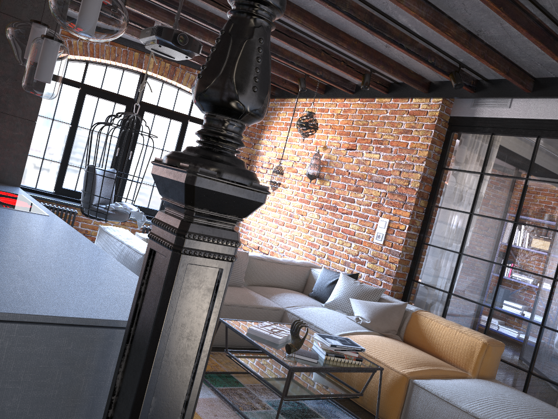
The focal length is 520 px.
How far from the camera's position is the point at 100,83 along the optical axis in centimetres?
4172

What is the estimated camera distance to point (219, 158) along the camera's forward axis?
107cm

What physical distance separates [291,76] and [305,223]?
5.62 ft

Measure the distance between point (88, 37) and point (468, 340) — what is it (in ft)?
10.8

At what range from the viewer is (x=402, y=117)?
209 inches

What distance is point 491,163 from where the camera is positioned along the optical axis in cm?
466

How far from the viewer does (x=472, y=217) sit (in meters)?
4.70

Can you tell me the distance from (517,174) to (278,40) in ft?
7.77

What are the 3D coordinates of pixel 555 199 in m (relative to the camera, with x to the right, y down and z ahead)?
(2.21, -0.08, 4.17)

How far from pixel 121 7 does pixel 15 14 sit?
1755 millimetres

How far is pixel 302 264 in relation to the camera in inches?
215

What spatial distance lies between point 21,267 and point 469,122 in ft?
14.1

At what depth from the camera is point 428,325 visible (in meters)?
4.20

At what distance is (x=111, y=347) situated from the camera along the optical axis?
134 centimetres

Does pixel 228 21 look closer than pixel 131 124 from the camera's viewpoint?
Yes

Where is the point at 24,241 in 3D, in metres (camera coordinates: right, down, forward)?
(-0.98, 0.12, 1.98)

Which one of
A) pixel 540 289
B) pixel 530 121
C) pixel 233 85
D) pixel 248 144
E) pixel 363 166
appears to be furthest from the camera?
pixel 248 144

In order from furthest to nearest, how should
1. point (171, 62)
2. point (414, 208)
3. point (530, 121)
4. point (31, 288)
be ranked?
1. point (171, 62)
2. point (414, 208)
3. point (530, 121)
4. point (31, 288)

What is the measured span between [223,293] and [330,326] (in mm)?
3100

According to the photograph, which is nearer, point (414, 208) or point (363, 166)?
point (414, 208)

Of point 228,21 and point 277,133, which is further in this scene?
point 277,133

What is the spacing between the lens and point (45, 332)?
1232 mm

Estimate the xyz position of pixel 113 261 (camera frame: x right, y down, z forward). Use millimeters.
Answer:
(-662, 207, 2063)
